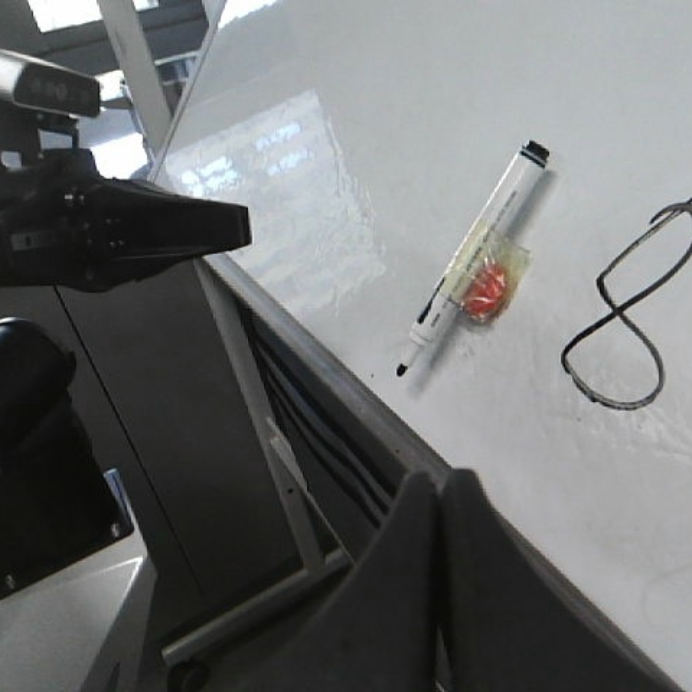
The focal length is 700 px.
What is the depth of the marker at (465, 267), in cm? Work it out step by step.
Physical size ~ 15.0 cm
Edges: (401, 375), (540, 144)
Apparent size = sqrt((540 - 401)**2 + (375 - 144)**2) = 270 px
Distance from the camera = focal length * physical size / apparent size = 700 * 15.0 / 270 = 38.9 cm
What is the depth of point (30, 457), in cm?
45.5
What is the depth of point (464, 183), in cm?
42.5
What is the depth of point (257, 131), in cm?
69.6
